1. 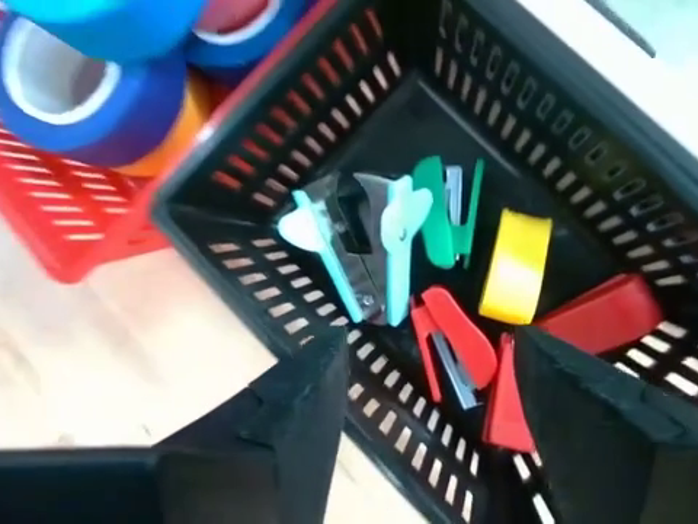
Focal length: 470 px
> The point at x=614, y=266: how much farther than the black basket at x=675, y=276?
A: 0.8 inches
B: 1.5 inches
A
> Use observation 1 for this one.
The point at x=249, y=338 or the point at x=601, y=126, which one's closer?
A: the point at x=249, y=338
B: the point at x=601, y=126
B
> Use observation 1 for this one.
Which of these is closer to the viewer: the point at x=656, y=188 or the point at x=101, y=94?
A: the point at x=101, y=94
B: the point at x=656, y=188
B
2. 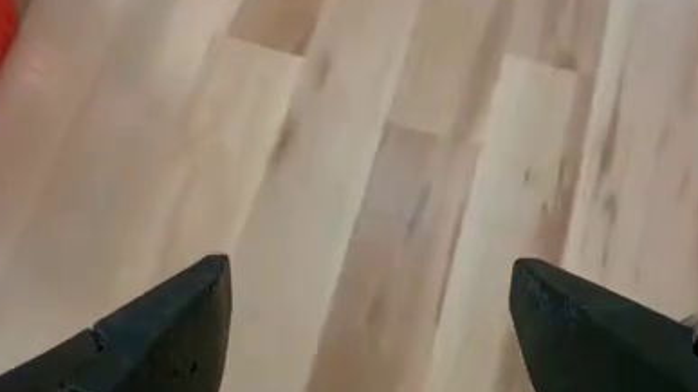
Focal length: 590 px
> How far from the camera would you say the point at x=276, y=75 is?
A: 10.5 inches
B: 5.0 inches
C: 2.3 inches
A
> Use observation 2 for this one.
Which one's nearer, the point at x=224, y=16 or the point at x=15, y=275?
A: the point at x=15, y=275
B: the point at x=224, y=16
A
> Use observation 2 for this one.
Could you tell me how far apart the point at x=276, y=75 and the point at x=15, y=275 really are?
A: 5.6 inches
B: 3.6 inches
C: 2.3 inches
A
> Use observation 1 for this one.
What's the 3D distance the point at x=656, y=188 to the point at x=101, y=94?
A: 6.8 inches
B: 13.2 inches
A
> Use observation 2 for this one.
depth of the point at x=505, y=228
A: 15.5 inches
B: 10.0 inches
B
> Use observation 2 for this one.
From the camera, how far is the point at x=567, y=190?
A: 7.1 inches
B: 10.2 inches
B
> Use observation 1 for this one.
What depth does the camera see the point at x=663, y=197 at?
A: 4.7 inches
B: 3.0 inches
A
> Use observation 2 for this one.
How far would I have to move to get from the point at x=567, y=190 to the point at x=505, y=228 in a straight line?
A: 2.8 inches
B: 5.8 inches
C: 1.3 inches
C
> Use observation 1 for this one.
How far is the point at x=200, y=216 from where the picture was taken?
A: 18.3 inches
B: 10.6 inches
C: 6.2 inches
C
